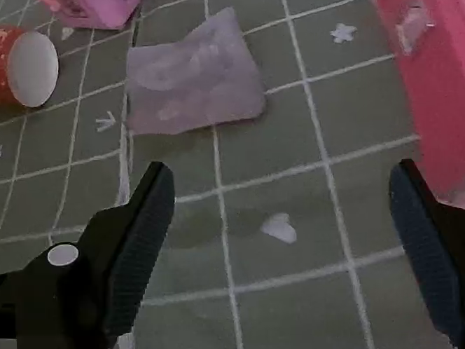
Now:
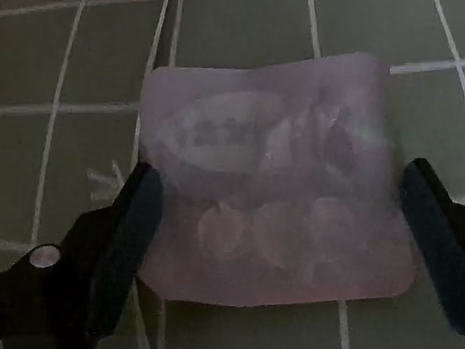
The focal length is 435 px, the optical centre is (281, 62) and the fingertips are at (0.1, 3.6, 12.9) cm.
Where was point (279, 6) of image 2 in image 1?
[190, 17]
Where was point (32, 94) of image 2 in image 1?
[67, 96]
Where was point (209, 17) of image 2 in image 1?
[155, 30]
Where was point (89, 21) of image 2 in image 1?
[94, 52]
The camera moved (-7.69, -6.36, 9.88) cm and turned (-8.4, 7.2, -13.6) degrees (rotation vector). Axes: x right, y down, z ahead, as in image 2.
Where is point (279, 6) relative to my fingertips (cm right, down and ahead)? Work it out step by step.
Same point in image 1: (190, 17)
Lens distortion: small
With the camera's turn undone = (190, 17) rotated by (8.4, -7.2, 13.6) degrees = (150, -80)
Disparity in x = 150 - 279 = -129 px
Pixels from centre = 150 - 281 = -131 px
Depth = (focal length * move right - pixels from centre * move ahead) / disparity = (435 * (-7.69) - (-131) * 9.88) / (-129) = (-3345.15 - (-1294.28)) / (-129) = -2050.87 / (-129) = 15.9 cm
Right of the camera = (x - centre x) * depth / focal length = (279 - 281) * 15.9 / 435 = -0.1 cm
Down from the camera = (y - centre y) * depth / focal length = (6 - 62) * 15.9 / 435 = -2.0 cm
Offset = (right, down, depth) - fingertips = (-0.1, -2.0, 15.9) - (0.1, 3.6, 12.9) = (-0.2, -5.6, 3.0) cm
Is that point where the fingertips would close? no
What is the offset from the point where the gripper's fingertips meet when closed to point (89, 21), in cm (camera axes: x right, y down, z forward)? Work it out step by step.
Same point in image 1: (94, 52)
Lens distortion: large, but it mostly cancels out here
With the camera's turn undone = (94, 52) rotated by (8.4, -7.2, 13.6) degrees = (37, -70)
Disparity in y = -70 - 21 = -91 px
Pixels from centre = -70 - 62 = -132 px
Depth = (focal length * move down - pixels from centre * move ahead) / disparity = (435 * (-6.36) - (-132) * 9.88) / (-91) = (-2766.6 - (-1304.16)) / (-91) = -1462.44 / (-91) = 16.1 cm
Right of the camera ≈ -7.7 cm
Down from the camera ≈ -1.7 cm
Offset = (right, down, depth) - fingertips = (-7.7, -1.7, 16.1) - (0.1, 3.6, 12.9) = (-7.8, -5.3, 3.2) cm
Is that point where the fingertips would close? no
